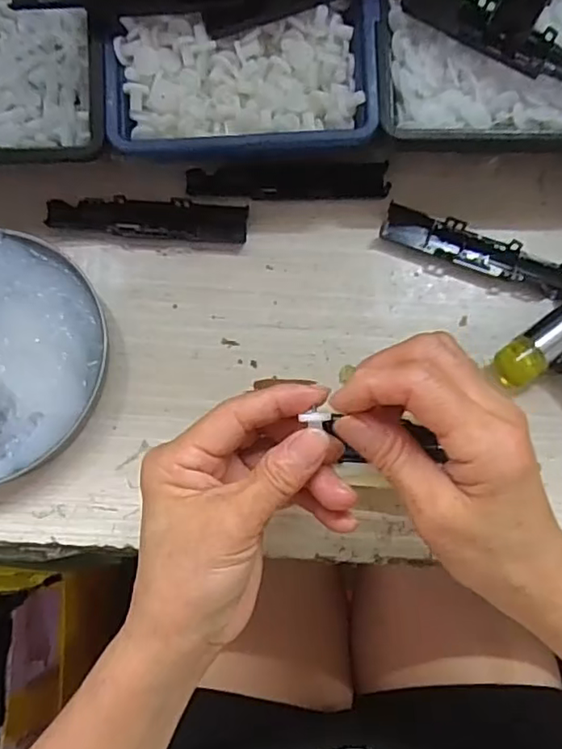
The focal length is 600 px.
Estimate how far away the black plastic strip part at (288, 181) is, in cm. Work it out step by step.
Endpoints: (185, 183), (389, 182)
Real size ≈ 12.3 cm
Apparent size = √((389 − 185)² + (183 − 182)²) = 204 px
Distance = focal length × real size / apparent size = 600 × 12.3 / 204 = 36.2 cm
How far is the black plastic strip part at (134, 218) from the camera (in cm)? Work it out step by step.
Endpoints: (47, 210), (246, 224)
Real size ≈ 12.0 cm
Apparent size = √((246 − 47)² + (224 − 210)²) = 199 px
Distance = focal length × real size / apparent size = 600 × 12.0 / 199 = 36.2 cm
